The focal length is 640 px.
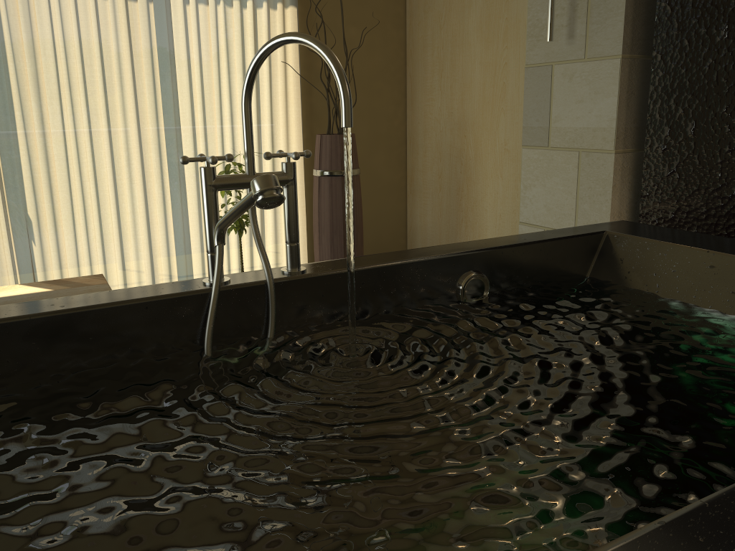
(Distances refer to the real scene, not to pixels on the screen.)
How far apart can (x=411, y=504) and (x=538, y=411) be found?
0.30m

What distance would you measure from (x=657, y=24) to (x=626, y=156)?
17.0 inches

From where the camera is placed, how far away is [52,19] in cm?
285

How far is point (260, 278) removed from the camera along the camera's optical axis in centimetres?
128

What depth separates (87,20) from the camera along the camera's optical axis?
2921 millimetres

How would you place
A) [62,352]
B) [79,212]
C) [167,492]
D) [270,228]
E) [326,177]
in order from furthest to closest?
1. [270,228]
2. [79,212]
3. [326,177]
4. [62,352]
5. [167,492]

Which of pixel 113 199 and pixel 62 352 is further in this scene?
pixel 113 199

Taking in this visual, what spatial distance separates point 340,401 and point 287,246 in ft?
1.40

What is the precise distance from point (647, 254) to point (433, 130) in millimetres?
2225

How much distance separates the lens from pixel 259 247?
1.25 meters

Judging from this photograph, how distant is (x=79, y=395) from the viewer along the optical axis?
1.03m

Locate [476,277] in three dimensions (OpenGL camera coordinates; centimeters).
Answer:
(26, -3, -150)

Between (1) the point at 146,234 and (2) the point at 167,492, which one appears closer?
(2) the point at 167,492

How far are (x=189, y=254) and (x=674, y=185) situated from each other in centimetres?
234

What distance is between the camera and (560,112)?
2.35m

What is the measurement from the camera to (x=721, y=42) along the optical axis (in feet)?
5.93

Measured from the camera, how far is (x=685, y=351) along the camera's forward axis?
1.16 metres

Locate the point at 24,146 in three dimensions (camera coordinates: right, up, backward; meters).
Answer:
(-1.57, 0.55, -2.92)

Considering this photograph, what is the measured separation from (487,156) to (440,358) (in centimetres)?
227

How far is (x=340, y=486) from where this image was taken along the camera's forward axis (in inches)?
29.7

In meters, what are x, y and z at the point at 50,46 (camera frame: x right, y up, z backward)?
(-1.44, 1.00, -2.88)

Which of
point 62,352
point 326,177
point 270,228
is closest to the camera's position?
point 62,352

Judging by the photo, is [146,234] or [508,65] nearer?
[508,65]
